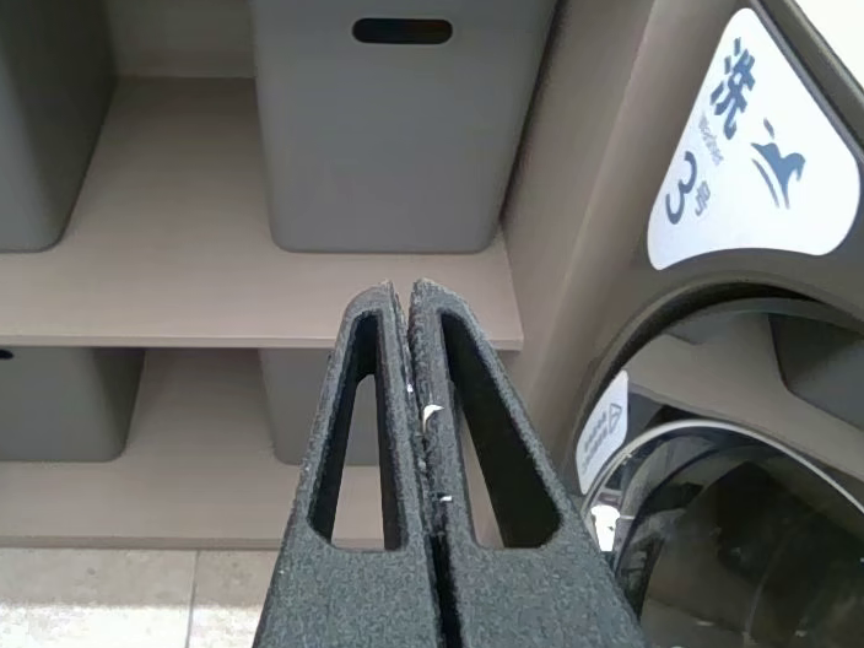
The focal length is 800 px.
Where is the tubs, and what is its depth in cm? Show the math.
Pixel: (398, 98)
Edges: (258, 102), (528, 109)
Size in the image = sqrt((528 - 258)^2 + (109 - 102)^2) = 270 px
Actual size ≈ 23.3 cm
Distance from the camera = focal length * actual size / size in the image = 800 * 23.3 / 270 = 69.0 cm
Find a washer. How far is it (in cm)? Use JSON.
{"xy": [778, 577], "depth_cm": 36.2}
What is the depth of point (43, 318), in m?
0.763
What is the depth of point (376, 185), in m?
0.750
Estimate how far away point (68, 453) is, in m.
1.094
